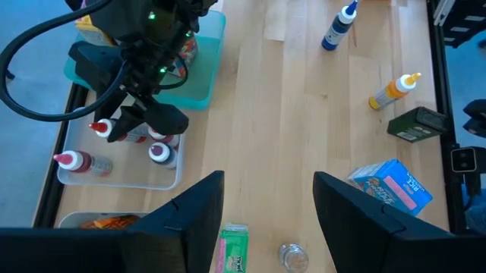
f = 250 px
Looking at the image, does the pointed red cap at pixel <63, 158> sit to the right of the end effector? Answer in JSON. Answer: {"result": false}
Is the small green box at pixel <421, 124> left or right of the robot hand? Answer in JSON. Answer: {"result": "right"}
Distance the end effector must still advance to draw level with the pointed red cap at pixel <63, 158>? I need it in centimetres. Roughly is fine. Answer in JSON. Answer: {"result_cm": 21}
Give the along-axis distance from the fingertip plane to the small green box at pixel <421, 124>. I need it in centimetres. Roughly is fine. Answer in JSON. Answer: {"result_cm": 30}
